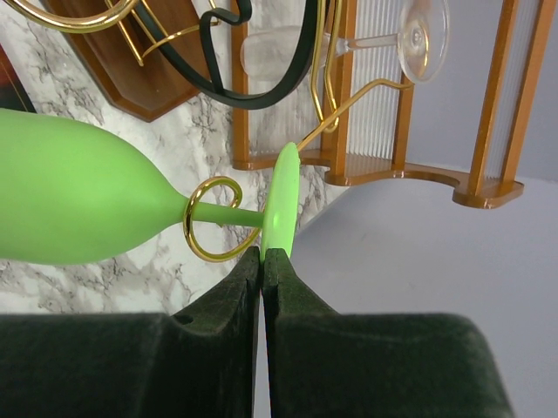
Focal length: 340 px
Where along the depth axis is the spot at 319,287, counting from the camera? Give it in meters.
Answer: 0.555 m
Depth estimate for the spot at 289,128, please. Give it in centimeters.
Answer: 53.3 cm
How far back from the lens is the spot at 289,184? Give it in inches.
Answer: 6.2 in
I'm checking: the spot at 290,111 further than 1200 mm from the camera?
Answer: no
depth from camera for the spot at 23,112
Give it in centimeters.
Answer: 15.9 cm
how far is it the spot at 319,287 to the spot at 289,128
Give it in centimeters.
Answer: 25.8 cm
